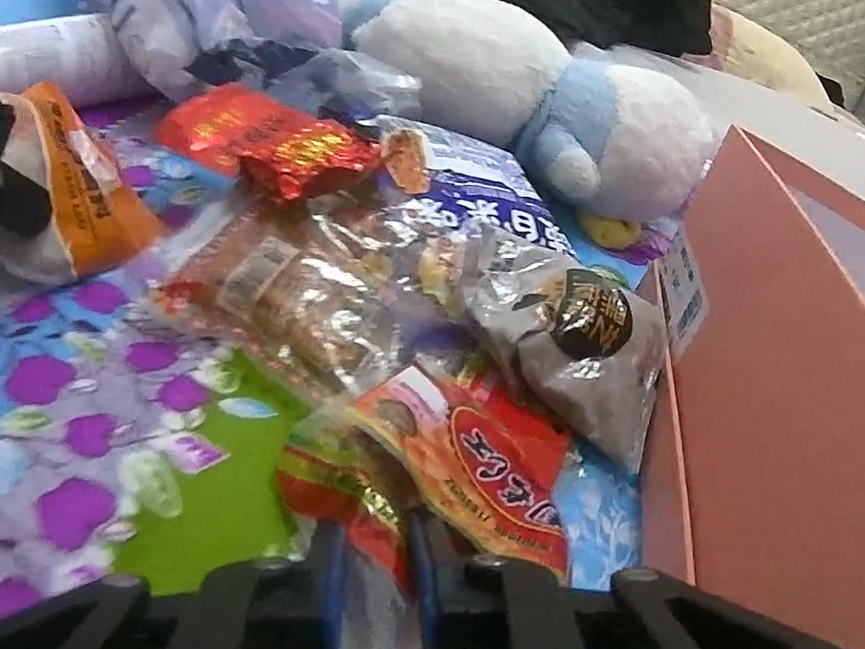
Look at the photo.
Query: Would it be correct to say the plush toy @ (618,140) sits farther from the lens than the orange-red packet @ (104,223)?
Result: yes
Query: Suppose a sound pulse were emitted from the camera. Which would it hit later, the plush toy or the orange-red packet @ (104,223)?
Result: the plush toy
Query: Coming at the plush toy from the side opposite the orange-red packet @ (104,223): is that the left or right in the camera image?
Result: right
Query: Sweeping a vertical line from the image's left edge toward its right, would it reach the plush toy before the orange-red packet @ (104,223)?
Result: no
Query: If y counts upward from the bottom of the image, does min(y of the plush toy, y of the grey packet @ (567,335)) equal the y of the plush toy?
Result: no
Query: Cutting the print down the middle and keeping only the left piece, would you still have most of the grey packet @ (567,335)?
Result: no
